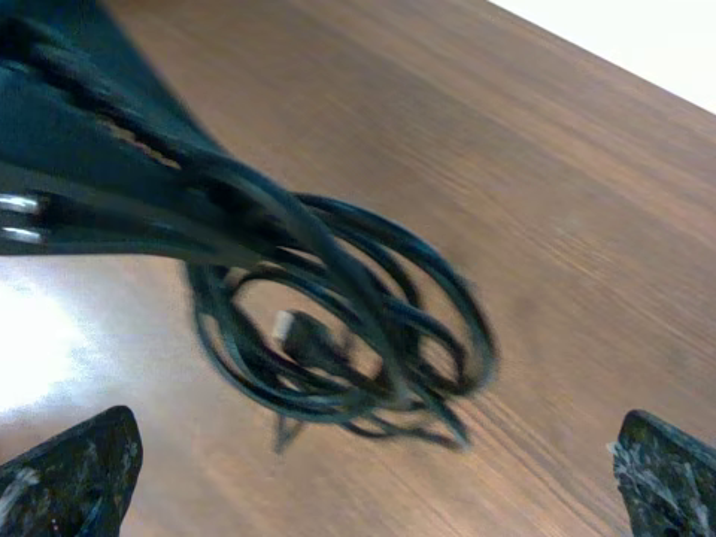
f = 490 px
Input: What's the depth of the spot at pixel 710,233 in this frame in mm? Leave out the unit.
Output: 442
Input: From the camera, how far is the spot at pixel 51,134 in mm? Leave out the unit.
Output: 102
Input: What's the camera-distance offset of the spot at pixel 591,193 beyond the spot at pixel 82,230 in mm? Leave out the unit.
Output: 334
Input: quick q: the spot at pixel 9,82 farther from cam than the spot at pixel 227,182?
Output: no
Input: camera to the spot at pixel 228,54 distance pls
Report lengths in mm. Leave out the unit.
Output: 597
